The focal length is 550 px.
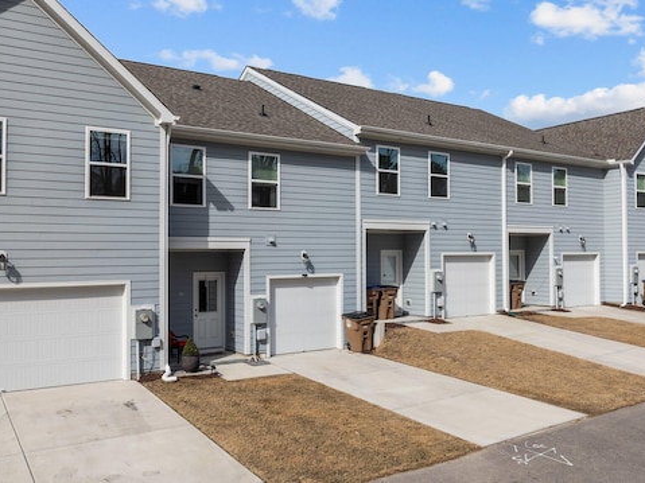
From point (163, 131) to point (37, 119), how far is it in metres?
2.48

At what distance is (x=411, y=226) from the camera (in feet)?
56.8

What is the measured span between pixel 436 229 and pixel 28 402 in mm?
12482

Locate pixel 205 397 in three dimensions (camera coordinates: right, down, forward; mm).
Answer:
(-2248, 3002, 10555)

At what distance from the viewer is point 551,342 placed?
50.3 ft

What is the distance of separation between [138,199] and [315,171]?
17.1 ft

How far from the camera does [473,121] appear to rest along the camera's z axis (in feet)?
72.2

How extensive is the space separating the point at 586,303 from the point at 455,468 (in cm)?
1746

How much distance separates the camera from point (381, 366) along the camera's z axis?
1334cm

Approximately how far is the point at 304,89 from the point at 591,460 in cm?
1477

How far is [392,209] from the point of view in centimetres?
1690

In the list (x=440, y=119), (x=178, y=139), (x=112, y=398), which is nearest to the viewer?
(x=112, y=398)

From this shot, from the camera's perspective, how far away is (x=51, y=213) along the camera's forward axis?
1112 centimetres

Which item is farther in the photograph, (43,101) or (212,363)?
(212,363)

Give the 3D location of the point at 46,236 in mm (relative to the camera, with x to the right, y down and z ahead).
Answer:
(-5510, -109, 11055)

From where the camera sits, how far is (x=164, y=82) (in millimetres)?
16299

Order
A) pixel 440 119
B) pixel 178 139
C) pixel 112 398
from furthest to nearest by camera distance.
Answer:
1. pixel 440 119
2. pixel 178 139
3. pixel 112 398

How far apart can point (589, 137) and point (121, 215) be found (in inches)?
862

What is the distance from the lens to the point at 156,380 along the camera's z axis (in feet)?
39.0

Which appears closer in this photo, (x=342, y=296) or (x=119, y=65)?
(x=119, y=65)

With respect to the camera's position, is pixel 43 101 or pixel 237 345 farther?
pixel 237 345

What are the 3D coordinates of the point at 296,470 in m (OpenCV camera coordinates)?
(-0.34, 3.05, 7.28)

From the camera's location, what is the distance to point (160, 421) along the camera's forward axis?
30.2 feet
